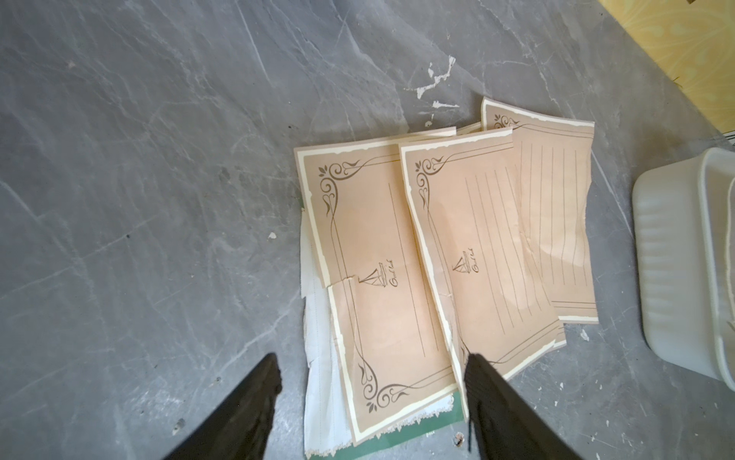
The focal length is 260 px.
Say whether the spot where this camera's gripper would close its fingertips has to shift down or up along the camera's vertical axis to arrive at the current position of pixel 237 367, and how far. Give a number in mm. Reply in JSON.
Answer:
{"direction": "down", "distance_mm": 33}

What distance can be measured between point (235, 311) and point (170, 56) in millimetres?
153

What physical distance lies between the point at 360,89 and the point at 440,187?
9.6 centimetres

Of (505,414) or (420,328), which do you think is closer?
(505,414)

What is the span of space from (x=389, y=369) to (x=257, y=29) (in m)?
0.240

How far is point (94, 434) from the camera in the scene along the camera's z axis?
133 mm

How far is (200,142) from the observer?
6.31 inches

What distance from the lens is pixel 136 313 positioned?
0.467 ft

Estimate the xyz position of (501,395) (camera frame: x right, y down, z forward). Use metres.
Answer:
(0.036, 0.044, 0.071)

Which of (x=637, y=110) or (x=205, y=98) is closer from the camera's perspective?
(x=205, y=98)

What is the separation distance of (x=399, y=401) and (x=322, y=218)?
0.131 metres

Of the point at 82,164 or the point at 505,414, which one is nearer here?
the point at 505,414

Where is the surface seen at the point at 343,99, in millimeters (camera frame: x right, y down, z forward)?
(-20, -89, 197)

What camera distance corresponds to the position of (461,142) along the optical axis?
0.676ft

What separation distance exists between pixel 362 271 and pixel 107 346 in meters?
0.145

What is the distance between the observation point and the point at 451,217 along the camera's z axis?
198 mm

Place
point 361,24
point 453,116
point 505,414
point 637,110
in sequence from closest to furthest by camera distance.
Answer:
point 505,414, point 361,24, point 453,116, point 637,110

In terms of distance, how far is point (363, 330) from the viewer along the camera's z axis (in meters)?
0.176

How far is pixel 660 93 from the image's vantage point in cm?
38.5

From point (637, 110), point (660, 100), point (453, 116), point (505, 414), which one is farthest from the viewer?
point (660, 100)

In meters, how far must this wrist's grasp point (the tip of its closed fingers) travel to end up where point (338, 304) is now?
0.078

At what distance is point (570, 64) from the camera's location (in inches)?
12.11

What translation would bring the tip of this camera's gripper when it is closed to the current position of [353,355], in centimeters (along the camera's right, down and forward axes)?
(-1.0, 3.2, 7.6)

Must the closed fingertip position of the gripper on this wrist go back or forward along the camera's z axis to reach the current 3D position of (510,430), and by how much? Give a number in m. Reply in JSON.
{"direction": "back", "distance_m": 0.031}

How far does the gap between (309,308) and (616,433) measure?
368 mm

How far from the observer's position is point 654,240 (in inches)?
11.85

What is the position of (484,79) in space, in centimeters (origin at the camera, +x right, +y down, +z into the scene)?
(11.3, -13.2, 25.3)
